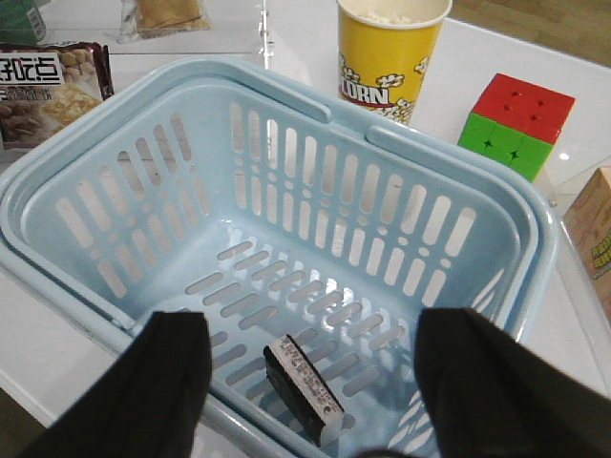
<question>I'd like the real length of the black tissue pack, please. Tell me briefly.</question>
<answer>Lengthwise, the black tissue pack comes in at around 0.085 meters.</answer>
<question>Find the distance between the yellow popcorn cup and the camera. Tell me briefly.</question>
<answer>The depth of the yellow popcorn cup is 0.461 meters.</answer>
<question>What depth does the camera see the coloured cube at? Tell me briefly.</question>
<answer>The coloured cube sits 0.485 meters from the camera.</answer>
